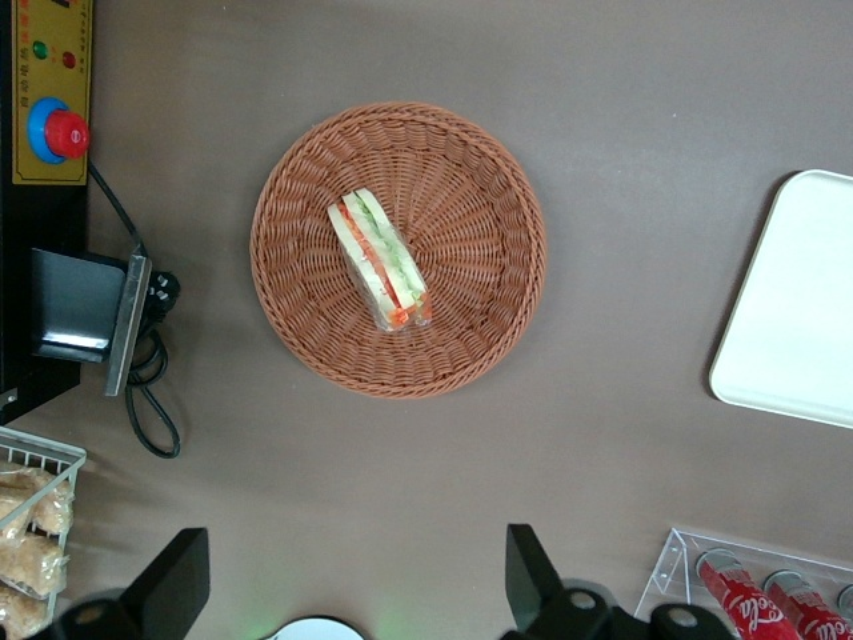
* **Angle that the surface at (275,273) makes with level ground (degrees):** 56 degrees
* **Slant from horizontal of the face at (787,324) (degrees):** 0 degrees
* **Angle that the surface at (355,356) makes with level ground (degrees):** 37 degrees
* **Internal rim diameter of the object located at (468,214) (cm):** 27.6cm
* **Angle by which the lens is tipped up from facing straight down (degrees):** 14 degrees
